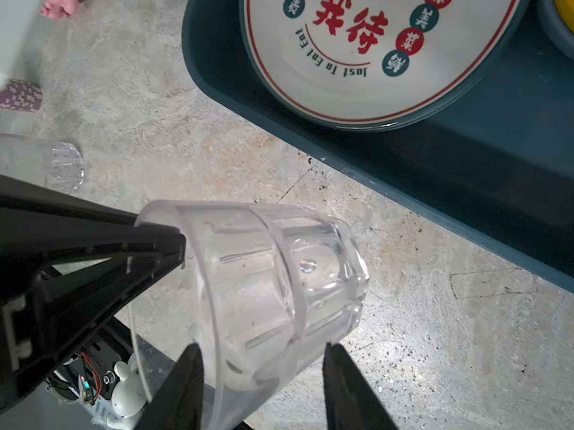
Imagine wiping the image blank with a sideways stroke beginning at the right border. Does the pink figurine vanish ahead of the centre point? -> no
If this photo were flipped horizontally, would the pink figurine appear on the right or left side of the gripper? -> right
